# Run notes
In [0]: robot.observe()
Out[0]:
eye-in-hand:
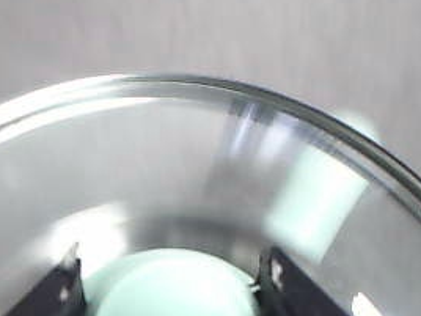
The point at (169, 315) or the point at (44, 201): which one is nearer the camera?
The point at (169, 315)

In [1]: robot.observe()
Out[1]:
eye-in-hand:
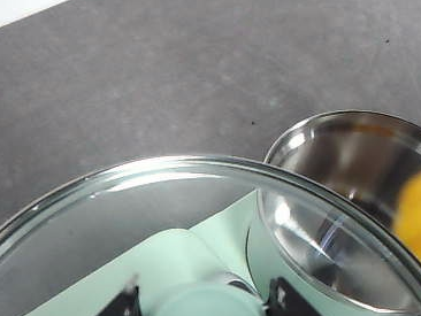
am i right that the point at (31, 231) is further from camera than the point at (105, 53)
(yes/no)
No

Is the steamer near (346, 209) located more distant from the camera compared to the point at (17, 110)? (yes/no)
No

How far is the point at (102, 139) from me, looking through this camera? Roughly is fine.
Around 54 centimeters

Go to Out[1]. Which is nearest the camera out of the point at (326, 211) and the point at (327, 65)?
The point at (326, 211)

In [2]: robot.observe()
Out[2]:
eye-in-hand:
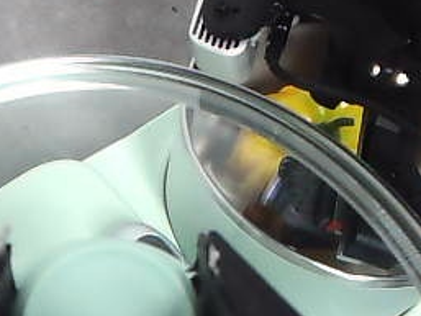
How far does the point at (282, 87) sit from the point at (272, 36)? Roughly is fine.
Around 4 centimeters

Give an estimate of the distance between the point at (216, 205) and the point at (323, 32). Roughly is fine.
Around 9 centimeters

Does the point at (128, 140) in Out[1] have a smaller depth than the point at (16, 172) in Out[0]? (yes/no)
No

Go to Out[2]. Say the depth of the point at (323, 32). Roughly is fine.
Around 31 centimeters

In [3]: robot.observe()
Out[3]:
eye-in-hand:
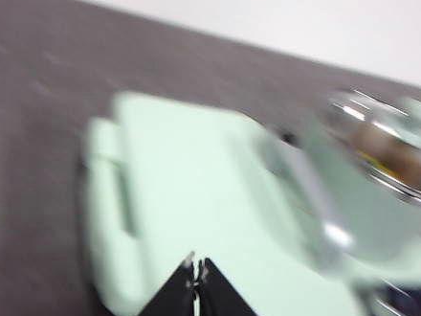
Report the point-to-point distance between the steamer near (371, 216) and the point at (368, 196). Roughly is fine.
Around 2 centimeters

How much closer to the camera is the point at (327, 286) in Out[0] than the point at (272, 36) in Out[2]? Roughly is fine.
13 centimeters

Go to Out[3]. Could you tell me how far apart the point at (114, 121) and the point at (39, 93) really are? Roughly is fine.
Around 17 centimeters

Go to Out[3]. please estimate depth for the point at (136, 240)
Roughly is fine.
Around 30 centimeters

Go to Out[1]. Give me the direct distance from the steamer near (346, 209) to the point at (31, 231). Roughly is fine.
Around 10 centimeters

